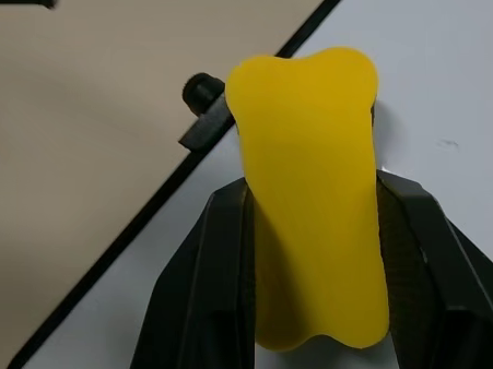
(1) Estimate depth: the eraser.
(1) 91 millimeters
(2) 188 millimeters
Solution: (1) 91 millimeters
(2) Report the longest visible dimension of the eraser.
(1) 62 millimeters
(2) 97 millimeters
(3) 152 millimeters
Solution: (1) 62 millimeters
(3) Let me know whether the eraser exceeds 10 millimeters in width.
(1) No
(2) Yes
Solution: (2) Yes
